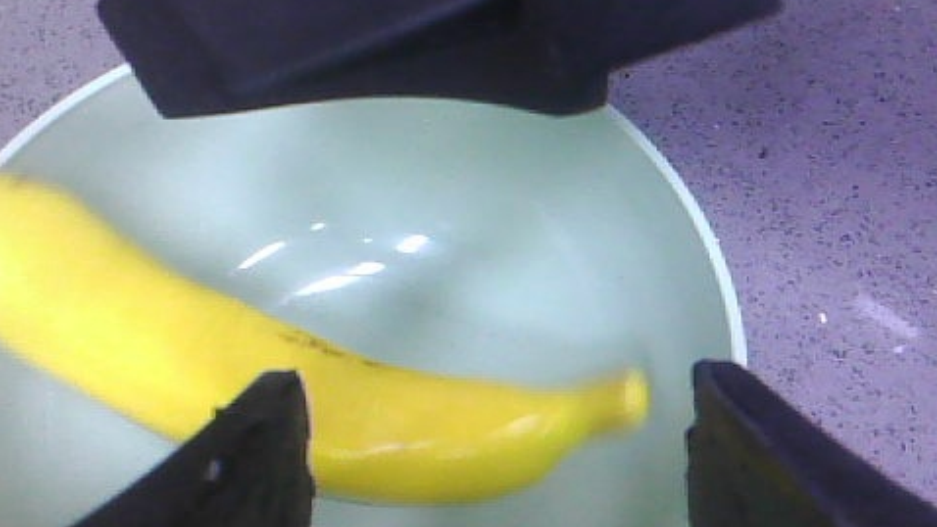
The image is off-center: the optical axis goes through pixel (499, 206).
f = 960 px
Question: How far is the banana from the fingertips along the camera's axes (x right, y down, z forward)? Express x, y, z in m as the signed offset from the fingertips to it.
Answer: (-0.079, -0.002, 0.117)

